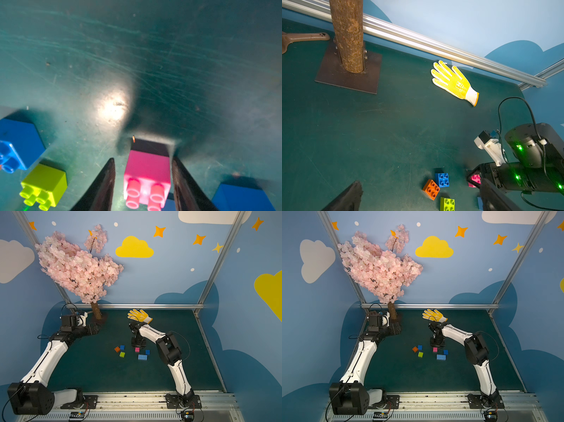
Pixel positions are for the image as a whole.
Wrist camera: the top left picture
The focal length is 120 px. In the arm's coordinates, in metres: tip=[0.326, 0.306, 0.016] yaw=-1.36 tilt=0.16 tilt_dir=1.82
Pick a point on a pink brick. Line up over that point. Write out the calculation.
Pink brick: at (146, 169)
Going straight down, the gripper lands at: (146, 171)
Offset right in the picture ≈ 0.001 m
Offset up in the picture ≈ 0.014 m
Picture right, in the arm's axes = (cos(yaw), sin(yaw)) = (cos(-1.36), sin(-1.36)) = (0.209, -0.978)
Picture up, in the arm's axes = (-sin(yaw), cos(yaw)) = (0.978, 0.209)
Move = offset right · picture right + offset up · picture up = 0.001 · (0.209, -0.978) + 0.014 · (0.978, 0.209) = (0.014, 0.002) m
Target = tip + move = (0.326, 0.306) + (0.014, 0.002) = (0.340, 0.308) m
Distance to move = √(0.014² + 0.002²) = 0.014 m
Already lined up (within 0.02 m)? 0.014 < 0.02, so yes
